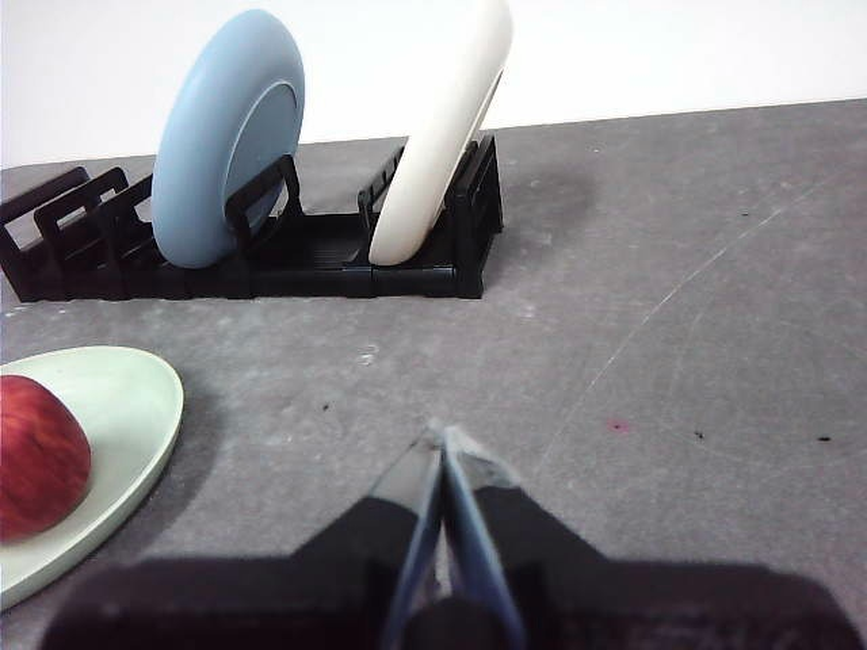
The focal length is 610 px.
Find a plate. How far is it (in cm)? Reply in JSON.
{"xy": [236, 115], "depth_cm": 38.9}
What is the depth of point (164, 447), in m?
0.295
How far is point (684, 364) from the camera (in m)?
0.331
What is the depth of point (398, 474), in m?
0.104
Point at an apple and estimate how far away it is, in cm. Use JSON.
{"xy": [44, 443], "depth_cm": 26.8}
